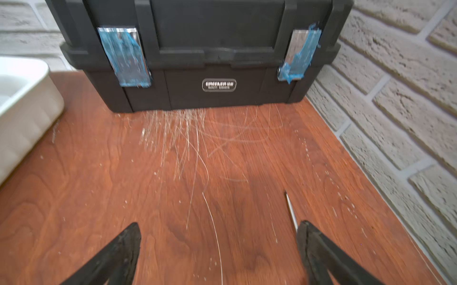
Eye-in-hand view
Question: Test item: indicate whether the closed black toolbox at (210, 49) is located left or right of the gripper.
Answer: left

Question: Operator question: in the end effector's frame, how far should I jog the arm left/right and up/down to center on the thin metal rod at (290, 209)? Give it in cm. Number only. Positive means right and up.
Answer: [9.1, -8.2]

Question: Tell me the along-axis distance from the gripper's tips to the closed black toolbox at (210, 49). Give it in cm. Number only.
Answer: 18.8

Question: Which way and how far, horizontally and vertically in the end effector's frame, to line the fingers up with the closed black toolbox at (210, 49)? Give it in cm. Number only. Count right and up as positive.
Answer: [-1.6, 9.3]

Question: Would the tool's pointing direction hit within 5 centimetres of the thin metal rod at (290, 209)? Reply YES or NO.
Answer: NO

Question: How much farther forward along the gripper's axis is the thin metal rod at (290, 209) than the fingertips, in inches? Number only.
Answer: 3.4

